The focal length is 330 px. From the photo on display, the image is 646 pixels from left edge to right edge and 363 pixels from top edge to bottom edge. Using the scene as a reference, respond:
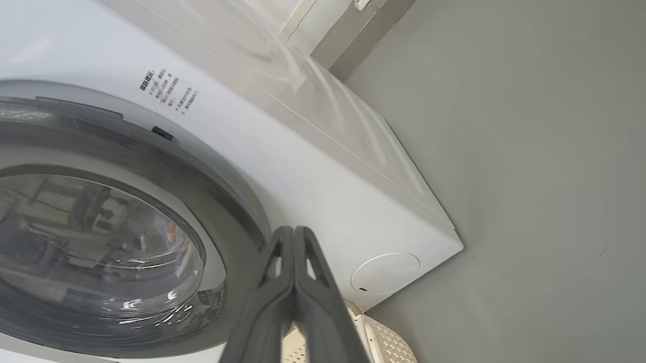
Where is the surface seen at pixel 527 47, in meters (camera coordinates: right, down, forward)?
(0.334, -0.219, 0.564)

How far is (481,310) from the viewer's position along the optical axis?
435 mm

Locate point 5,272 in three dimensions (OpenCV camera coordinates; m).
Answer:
(-0.417, 0.121, 0.372)

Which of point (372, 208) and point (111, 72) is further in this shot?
point (372, 208)

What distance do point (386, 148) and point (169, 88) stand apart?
35.3 centimetres

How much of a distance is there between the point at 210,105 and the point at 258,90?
56mm

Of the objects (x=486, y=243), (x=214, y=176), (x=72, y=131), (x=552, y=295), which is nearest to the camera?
(x=72, y=131)

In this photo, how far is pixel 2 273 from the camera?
0.37m

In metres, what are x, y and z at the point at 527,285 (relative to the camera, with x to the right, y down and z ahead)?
(0.241, 0.123, 0.409)

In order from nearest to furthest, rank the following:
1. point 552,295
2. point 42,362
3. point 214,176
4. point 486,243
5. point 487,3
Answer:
point 214,176
point 552,295
point 486,243
point 487,3
point 42,362

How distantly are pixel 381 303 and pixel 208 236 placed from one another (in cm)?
34.1

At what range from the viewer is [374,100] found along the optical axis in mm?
830

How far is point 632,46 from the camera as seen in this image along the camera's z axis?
435 mm

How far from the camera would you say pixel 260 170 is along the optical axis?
1.102 feet

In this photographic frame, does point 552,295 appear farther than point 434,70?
No

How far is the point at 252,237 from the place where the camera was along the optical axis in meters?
0.33

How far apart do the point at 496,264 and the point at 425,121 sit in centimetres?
31.5

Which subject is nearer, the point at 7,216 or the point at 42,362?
the point at 7,216

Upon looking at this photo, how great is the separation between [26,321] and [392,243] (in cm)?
53.4

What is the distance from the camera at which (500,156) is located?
514 mm

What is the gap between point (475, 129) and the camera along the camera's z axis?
0.57 metres

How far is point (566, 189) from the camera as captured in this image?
42.3 cm

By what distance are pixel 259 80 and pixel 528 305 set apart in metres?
0.40
